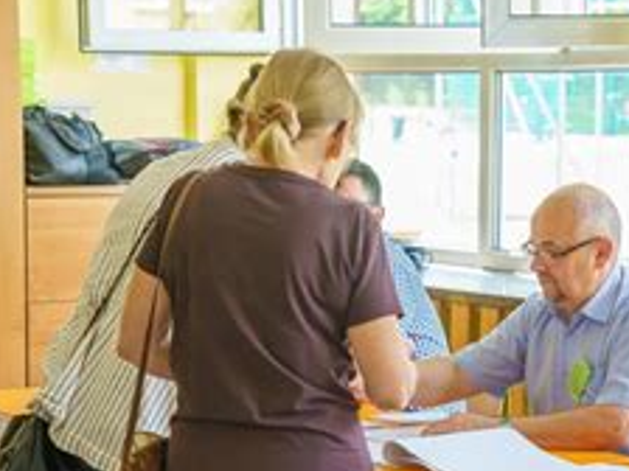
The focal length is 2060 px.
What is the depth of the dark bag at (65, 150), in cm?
608.2
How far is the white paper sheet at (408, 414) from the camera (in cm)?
408.6
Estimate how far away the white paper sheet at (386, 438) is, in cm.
379.0
